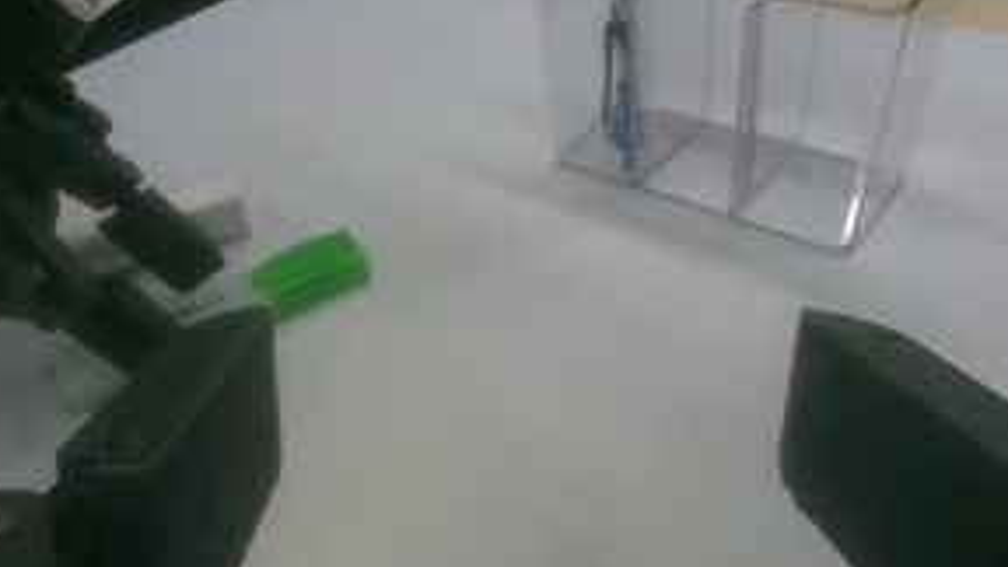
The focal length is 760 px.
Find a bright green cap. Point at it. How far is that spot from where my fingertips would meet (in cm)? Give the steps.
Where the fingertips would meet: pixel (520, 345), depth ~ 11.2 cm
Bright green cap: pixel (320, 267), depth ~ 28.1 cm
Forward = object depth - fingertip depth = 28.1 - 11.2 = 16.9 cm
Right of the fingertips ~ -6.0 cm
Down from the fingertips ~ -1.9 cm
Total distance = sqrt(forward**2 + right**2 + down**2) = sqrt(16.9**2 + (-6.0)**2 + (-1.9)**2) = 18.0 cm
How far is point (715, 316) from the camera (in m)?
0.251
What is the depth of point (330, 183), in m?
0.347
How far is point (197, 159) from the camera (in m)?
0.381
